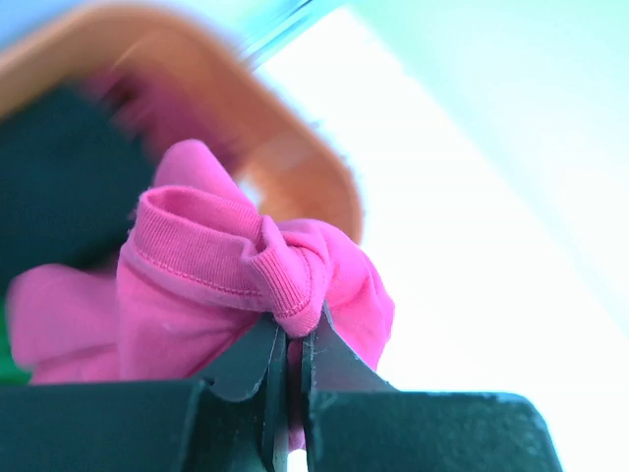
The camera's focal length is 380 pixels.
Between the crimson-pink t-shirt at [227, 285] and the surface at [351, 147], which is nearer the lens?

the crimson-pink t-shirt at [227, 285]

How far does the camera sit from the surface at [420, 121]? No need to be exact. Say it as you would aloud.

fifty-eight centimetres

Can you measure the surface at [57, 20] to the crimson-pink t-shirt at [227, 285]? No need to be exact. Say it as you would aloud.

twenty-four centimetres

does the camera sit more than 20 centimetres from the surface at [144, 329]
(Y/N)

N

